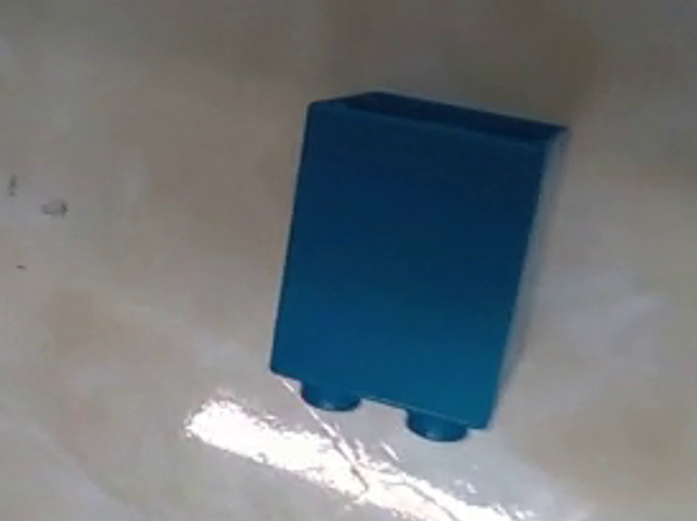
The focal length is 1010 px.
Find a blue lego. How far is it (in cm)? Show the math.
Position in the image: (419, 190)
Edges: (290, 242), (525, 289)
Apparent size = sqrt((525 - 290)**2 + (289 - 242)**2) = 240 px
Actual size ~ 3.2 cm
Depth = focal length * actual size / apparent size = 1010 * 3.2 / 240 = 13.5 cm
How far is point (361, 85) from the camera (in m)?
0.160
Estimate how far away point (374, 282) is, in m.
0.133
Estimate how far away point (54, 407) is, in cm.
19.3
